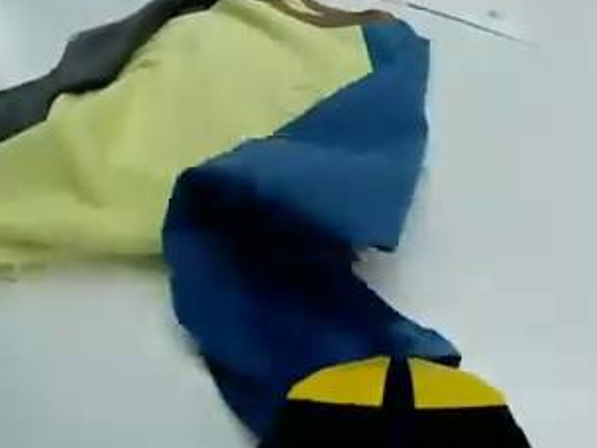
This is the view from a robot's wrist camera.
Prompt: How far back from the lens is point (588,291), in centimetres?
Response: 16.4 cm

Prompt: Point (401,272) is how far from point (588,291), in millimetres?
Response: 94 mm

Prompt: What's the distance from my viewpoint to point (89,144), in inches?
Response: 9.5 in

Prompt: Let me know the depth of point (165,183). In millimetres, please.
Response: 229 mm

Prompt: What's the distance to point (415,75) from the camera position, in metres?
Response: 0.247 m

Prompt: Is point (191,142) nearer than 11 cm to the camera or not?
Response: Nope

